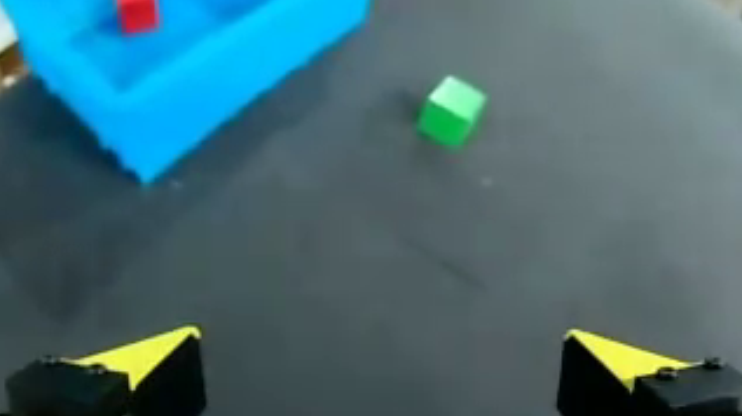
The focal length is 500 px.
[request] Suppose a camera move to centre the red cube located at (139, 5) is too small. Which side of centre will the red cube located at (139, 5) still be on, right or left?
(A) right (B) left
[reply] B
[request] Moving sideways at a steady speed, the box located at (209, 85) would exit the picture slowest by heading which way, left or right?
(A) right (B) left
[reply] A
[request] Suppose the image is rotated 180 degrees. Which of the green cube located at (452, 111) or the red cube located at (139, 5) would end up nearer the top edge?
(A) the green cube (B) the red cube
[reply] A
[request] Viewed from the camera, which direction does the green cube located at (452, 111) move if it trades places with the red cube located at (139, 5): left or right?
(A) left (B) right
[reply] A
